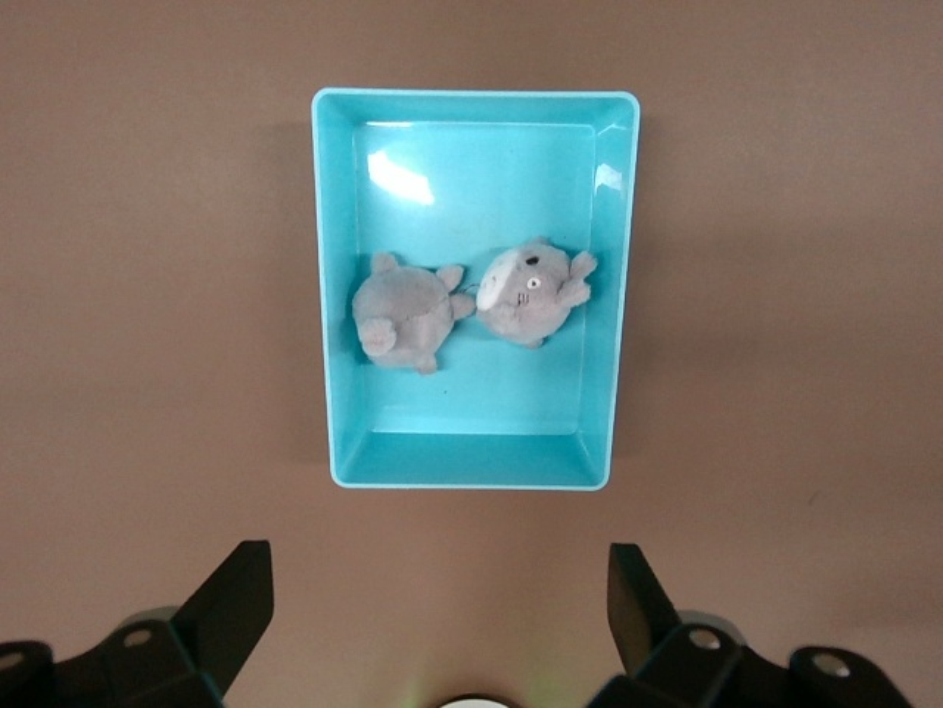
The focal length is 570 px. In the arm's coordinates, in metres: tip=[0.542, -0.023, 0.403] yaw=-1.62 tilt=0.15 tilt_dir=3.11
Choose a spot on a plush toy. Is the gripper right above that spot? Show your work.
Plush toy: pixel (407, 313)
Going straight down, the gripper lands at: (464, 327)
Gap right in the image ≈ -0.047 m
Gap up in the image ≈ 0.026 m
Image right, in the arm's axes = (cos(yaw), sin(yaw)) = (cos(-1.62), sin(-1.62)) = (-0.049, -0.999)
Image up, in the arm's axes = (-sin(yaw), cos(yaw)) = (0.999, -0.049)
Move = gap right × image right + gap up × image up = -0.047 × (-0.049, -0.999) + 0.026 × (0.999, -0.049) = (0.028, 0.046) m
New position = tip + move = (0.542, -0.023) + (0.028, 0.046) = (0.570, 0.023) m
Length of the move = √(0.028² + 0.046²) = 0.054 m
Lined up (within 0.02 m)? 0.054 ≥ 0.02, so no
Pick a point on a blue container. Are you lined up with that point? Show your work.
Blue container: pixel (433, 177)
Going straight down, the gripper lands at: (464, 327)
Gap right in the image ≈ -0.025 m
Gap up in the image ≈ 0.142 m
Image right, in the arm's axes = (cos(yaw), sin(yaw)) = (cos(-1.62), sin(-1.62)) = (-0.049, -0.999)
Image up, in the arm's axes = (-sin(yaw), cos(yaw)) = (0.999, -0.049)
Move = gap right × image right + gap up × image up = -0.025 × (-0.049, -0.999) + 0.142 × (0.999, -0.049) = (0.143, 0.018) m
New position = tip + move = (0.542, -0.023) + (0.143, 0.018) = (0.685, -0.005) m
Length of the move = √(0.143² + 0.018²) = 0.144 m
Lined up (within 0.02 m)? 0.144 ≥ 0.02, so no
